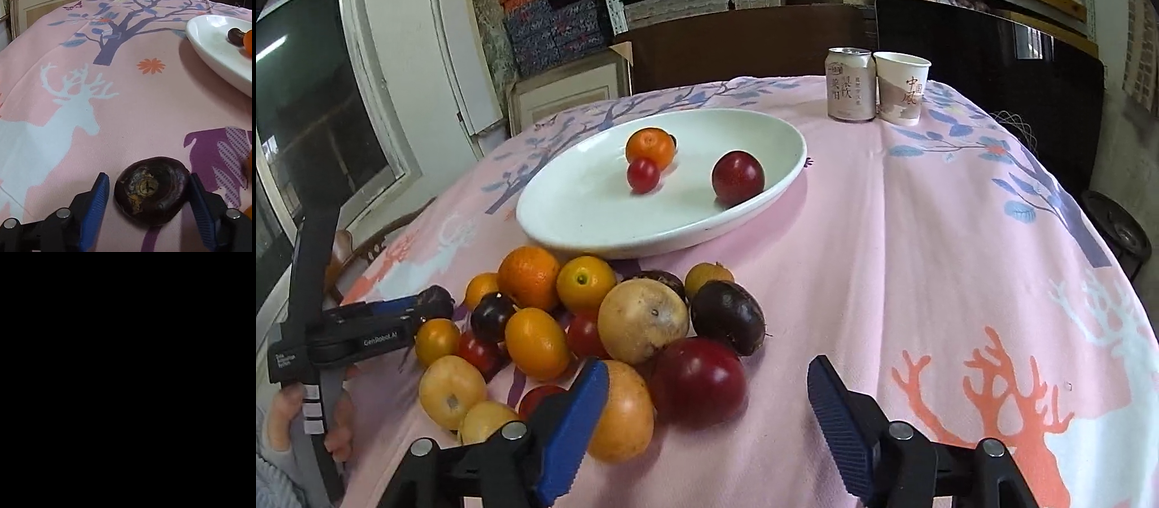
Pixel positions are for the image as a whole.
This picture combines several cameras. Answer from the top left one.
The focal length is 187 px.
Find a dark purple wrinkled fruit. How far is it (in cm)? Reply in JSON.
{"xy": [152, 193], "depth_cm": 10.1}
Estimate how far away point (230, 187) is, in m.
0.122
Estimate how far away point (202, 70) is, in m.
0.206
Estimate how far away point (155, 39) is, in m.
0.252
